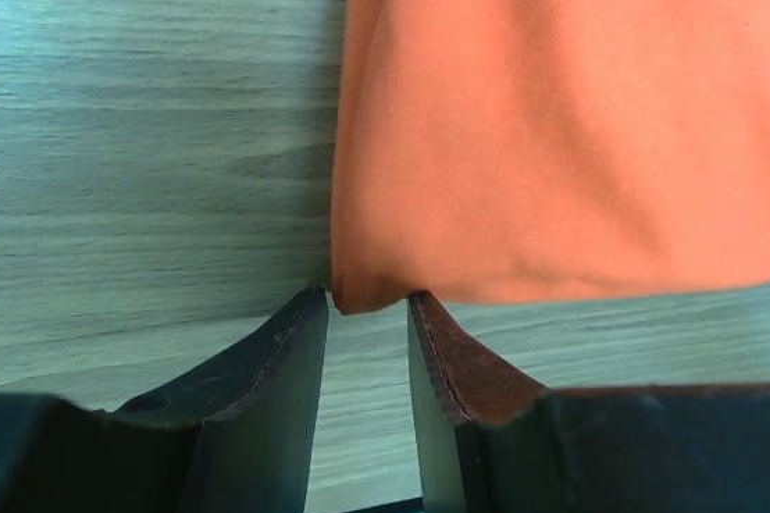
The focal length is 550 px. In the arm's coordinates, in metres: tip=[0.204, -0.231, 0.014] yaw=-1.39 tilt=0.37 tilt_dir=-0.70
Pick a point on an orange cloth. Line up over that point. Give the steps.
Orange cloth: pixel (584, 100)
Spot straight below the gripper: (364, 299)
Offset right in the picture: about 0.050 m
Offset up in the picture: about 0.054 m
Picture right, in the arm's axes = (cos(yaw), sin(yaw)) = (cos(-1.39), sin(-1.39)) = (0.180, -0.984)
Picture up, in the arm's axes = (-sin(yaw), cos(yaw)) = (0.984, 0.180)
Move = offset right * picture right + offset up * picture up = 0.050 * (0.180, -0.984) + 0.054 * (0.984, 0.180) = (0.062, -0.039) m
Goal = tip + move = (0.204, -0.231) + (0.062, -0.039) = (0.266, -0.270) m
Length of the move = sqrt(0.062^2 + (-0.039)^2) = 0.073 m
Lined up before the move (within 0.02 m)? 0.073 >= 0.02, so no
